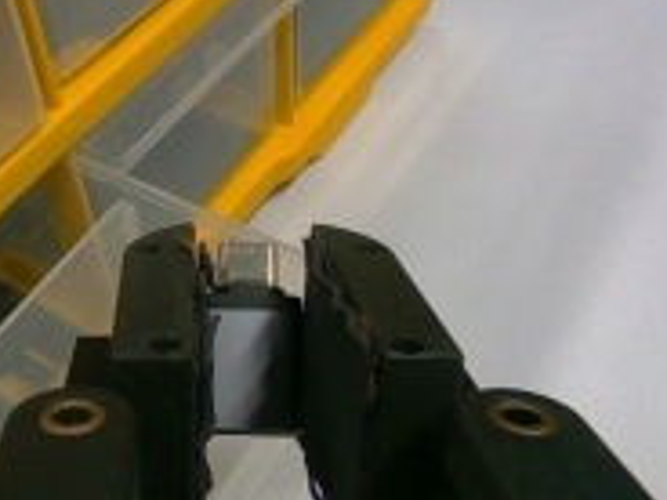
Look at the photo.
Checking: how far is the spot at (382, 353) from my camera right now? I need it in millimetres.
Around 76 millimeters.

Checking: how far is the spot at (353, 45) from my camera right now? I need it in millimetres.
Around 374 millimeters.

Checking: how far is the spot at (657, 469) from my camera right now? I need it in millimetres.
Around 274 millimeters.

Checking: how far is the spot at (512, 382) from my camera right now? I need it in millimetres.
Around 292 millimeters.

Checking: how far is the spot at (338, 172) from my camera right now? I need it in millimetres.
Around 359 millimeters.

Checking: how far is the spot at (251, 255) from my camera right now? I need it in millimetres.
Around 97 millimeters.

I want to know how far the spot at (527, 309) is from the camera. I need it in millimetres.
Its depth is about 314 millimeters.

